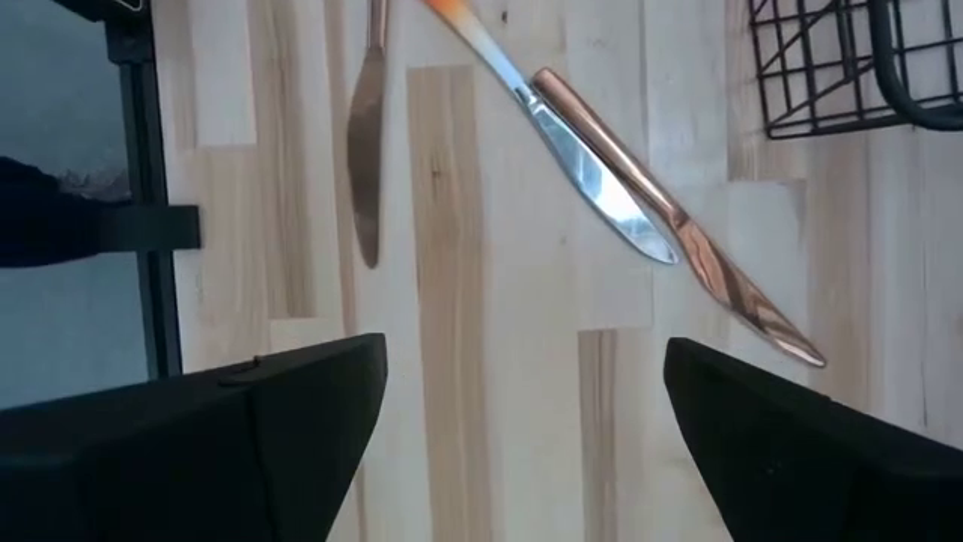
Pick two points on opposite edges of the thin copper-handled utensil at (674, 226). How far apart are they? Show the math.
Real span ≈ 21.8 cm
Edges: (535, 77), (797, 357)
Span in pixels = sqrt((797 - 535)^2 + (357 - 77)^2) = 383 px
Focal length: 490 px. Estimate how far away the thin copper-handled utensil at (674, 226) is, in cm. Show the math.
Distance from the camera = focal length * real span / span in pixels = 490 * 21.8 / 383 = 27.9 cm
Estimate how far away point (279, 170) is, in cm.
27.6
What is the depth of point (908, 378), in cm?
27.8
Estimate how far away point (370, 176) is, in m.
0.28
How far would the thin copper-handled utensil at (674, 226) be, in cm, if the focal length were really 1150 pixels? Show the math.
Distance from the camera = focal length * real span / span in pixels = 1150 * 21.8 / 383 = 65.5 cm
